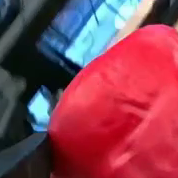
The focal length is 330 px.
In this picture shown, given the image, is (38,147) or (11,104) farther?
(11,104)

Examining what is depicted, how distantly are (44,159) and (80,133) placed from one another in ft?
0.04

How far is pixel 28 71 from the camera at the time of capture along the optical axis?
2.762ft

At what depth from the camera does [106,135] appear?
9.3 cm

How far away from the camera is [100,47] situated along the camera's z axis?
2.90 m

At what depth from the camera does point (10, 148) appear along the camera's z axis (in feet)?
0.31

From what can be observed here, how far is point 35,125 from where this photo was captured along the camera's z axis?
0.56 metres

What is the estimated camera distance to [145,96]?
3.54 inches

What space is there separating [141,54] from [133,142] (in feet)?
0.09

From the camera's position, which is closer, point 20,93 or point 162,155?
point 162,155

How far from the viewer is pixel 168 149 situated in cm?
8.3

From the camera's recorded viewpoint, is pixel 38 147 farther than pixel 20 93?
No

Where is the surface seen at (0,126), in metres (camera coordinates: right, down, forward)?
(-0.123, 0.054, 0.491)

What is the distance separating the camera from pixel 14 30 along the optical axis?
82.8 cm

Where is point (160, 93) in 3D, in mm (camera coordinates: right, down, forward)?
(20, 1, 88)

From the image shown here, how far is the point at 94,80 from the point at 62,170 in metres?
0.03

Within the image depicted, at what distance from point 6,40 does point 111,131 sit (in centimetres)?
77.6

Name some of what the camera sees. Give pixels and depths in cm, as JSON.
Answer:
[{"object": "red pepper", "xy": [168, 163], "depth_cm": 8.3}]
